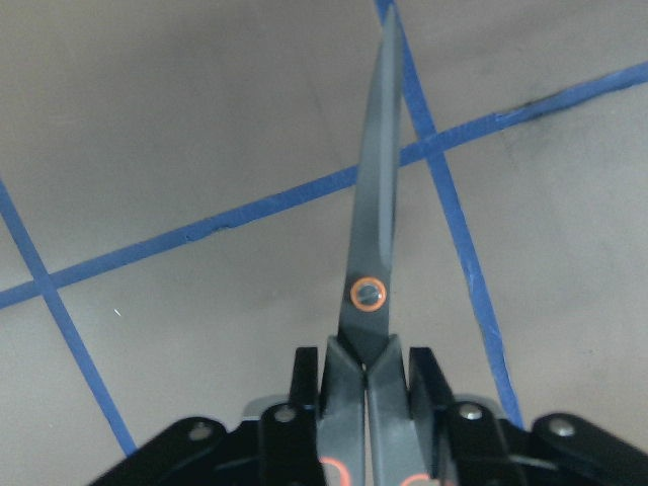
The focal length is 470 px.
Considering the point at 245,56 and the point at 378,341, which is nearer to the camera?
the point at 378,341

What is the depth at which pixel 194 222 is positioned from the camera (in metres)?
0.263

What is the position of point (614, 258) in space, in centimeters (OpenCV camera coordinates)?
(15.6, 0.9, 26.1)

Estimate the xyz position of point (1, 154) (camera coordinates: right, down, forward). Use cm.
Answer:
(-18.2, -4.8, 25.8)

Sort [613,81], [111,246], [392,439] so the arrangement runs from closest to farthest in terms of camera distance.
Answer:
[392,439] < [613,81] < [111,246]

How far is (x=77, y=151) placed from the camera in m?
0.257

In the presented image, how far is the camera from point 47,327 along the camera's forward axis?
11.03 inches

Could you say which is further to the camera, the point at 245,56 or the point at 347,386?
the point at 245,56

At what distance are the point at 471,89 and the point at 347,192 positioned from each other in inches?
3.27

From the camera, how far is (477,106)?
0.246 metres

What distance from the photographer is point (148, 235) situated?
0.872 feet

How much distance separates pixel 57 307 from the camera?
0.909ft

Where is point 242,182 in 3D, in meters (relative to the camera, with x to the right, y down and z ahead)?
(-0.049, -0.033, 0.258)

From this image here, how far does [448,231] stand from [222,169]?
128 millimetres

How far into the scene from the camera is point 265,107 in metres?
0.249

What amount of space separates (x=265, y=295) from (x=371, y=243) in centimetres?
13.9

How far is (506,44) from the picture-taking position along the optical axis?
0.239m

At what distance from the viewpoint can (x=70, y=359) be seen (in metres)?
0.284

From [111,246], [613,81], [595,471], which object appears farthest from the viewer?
[111,246]

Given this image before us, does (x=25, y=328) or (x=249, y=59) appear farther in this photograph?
(x=25, y=328)

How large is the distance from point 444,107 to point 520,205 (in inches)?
2.63

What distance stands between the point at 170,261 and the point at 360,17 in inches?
6.54

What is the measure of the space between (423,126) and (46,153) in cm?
20.5
